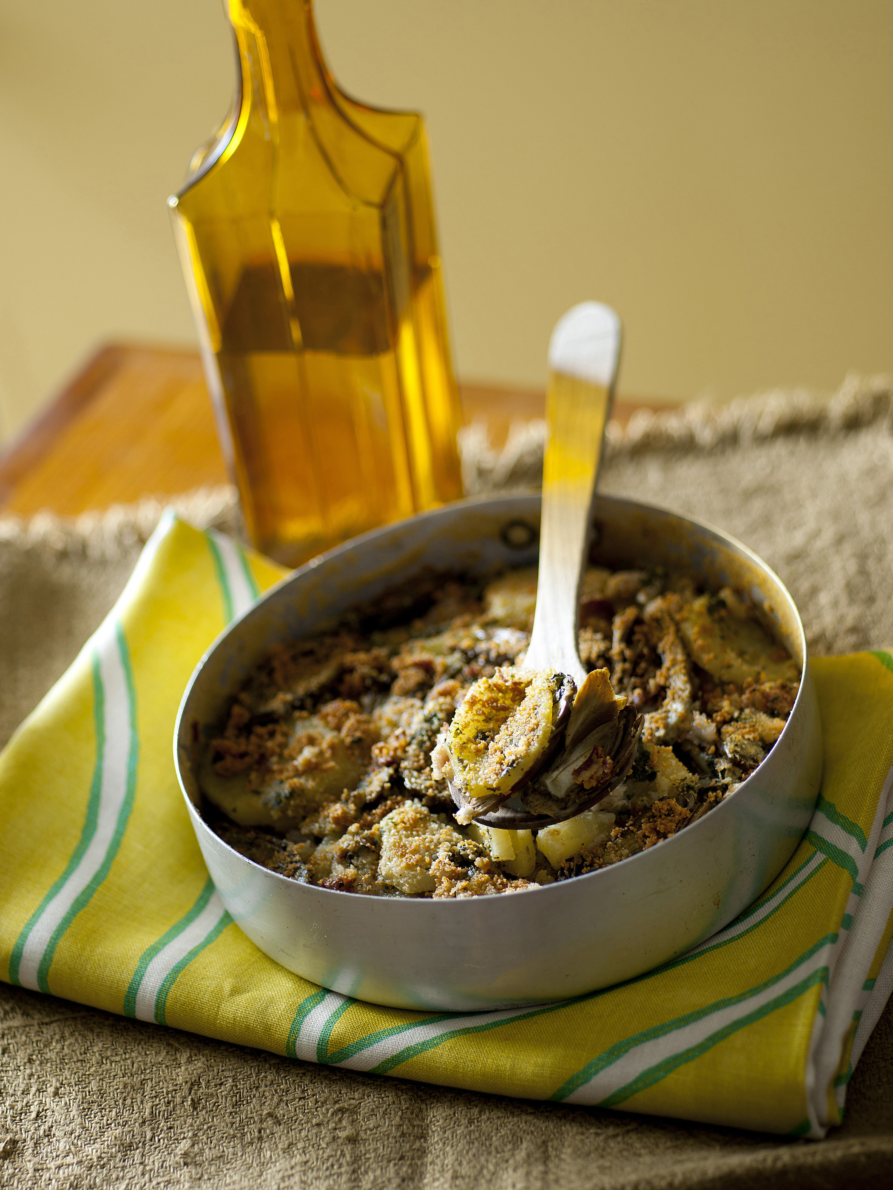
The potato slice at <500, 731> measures 3.1 cm across.
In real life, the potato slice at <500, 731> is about 4.8 cm long.
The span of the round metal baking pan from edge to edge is 20.1 cm.
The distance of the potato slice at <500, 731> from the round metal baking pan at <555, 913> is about 7.0 cm.
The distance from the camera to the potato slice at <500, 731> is 56.7 cm.
